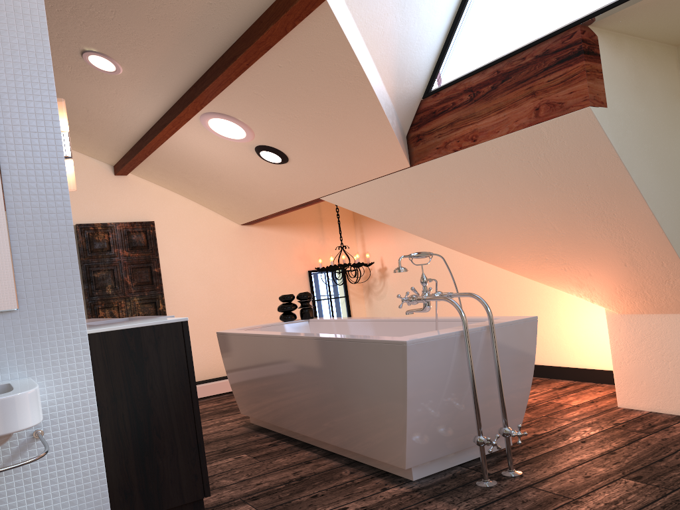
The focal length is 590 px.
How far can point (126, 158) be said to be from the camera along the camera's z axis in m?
4.75

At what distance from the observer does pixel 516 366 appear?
2.74 metres

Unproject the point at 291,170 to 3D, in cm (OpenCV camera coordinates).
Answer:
(-34, -76, 416)

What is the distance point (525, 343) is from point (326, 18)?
1.71 meters

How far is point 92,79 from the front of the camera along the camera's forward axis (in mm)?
3616

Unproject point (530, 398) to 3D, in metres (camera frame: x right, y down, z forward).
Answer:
(1.27, 0.80, 3.93)

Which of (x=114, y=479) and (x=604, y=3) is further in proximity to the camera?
(x=604, y=3)

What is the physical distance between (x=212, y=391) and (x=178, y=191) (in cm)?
183

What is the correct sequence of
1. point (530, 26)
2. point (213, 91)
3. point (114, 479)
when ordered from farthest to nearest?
point (213, 91) → point (530, 26) → point (114, 479)

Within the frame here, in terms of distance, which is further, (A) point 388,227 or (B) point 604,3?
(A) point 388,227

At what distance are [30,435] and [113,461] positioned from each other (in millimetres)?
402

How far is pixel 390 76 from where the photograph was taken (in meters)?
3.16

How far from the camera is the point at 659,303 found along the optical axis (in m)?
3.13

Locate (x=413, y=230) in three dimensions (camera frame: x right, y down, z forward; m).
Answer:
(0.50, -0.33, 4.01)

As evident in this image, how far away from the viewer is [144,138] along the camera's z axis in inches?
168

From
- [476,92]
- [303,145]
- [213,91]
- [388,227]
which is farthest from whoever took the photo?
[388,227]

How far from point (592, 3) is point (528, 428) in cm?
213

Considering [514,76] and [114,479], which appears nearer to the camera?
[114,479]

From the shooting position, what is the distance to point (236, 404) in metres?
4.80

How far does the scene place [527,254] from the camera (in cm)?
348

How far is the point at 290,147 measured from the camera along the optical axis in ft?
12.6

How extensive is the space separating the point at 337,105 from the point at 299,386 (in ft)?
5.01

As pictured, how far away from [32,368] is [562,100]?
7.79 ft
